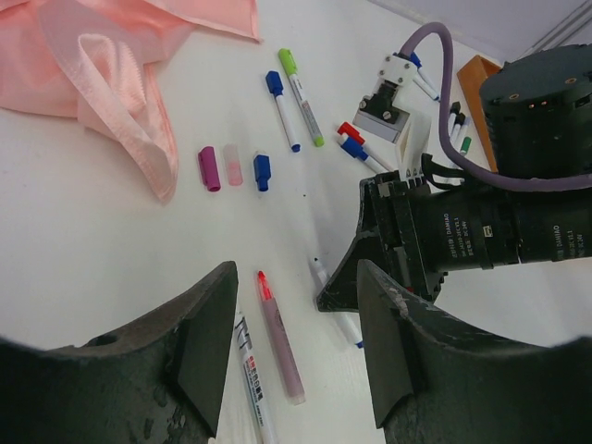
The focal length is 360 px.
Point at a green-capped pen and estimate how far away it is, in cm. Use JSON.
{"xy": [302, 99], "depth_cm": 41.9}
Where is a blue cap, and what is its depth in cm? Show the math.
Pixel: (261, 172)
Edges: (262, 154), (262, 191)
Size in the image = 191 - 154 = 37 px
Physical size ≈ 3.6 cm
Depth = focal length * physical size / size in the image = 360 * 3.6 / 37 = 35.0 cm
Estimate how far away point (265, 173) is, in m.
0.340
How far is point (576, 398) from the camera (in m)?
0.036
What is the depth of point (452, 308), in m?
0.397
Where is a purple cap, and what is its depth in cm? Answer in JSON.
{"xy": [210, 168], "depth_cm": 31.7}
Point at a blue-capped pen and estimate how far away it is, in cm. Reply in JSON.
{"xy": [282, 111], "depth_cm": 39.7}
